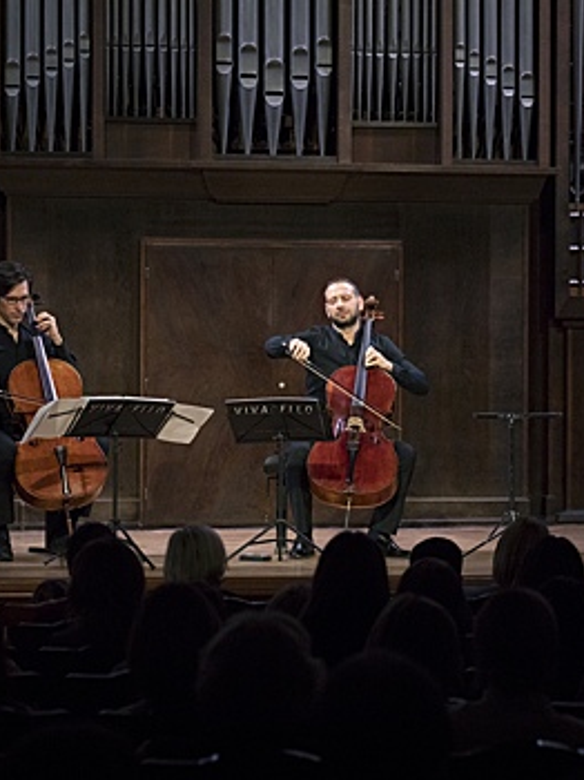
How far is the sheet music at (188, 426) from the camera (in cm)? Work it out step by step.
Endpoints: (156, 439), (213, 409)
True span ≈ 30.2 cm
Span in pixels = sqrt((213 - 156)^2 + (439 - 409)^2) = 64 px
Focal length ≈ 3170 px
Depth = focal length * true span / span in pixels = 3170 * 30.2 / 64 = 1495.8 cm
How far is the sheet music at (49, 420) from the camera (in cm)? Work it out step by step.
Endpoints: (20, 443), (88, 398)
True span ≈ 36.7 cm
Span in pixels = sqrt((88 - 20)^2 + (443 - 398)^2) = 82 px
Depth = focal length * true span / span in pixels = 3170 * 36.7 / 82 = 1418.8 cm
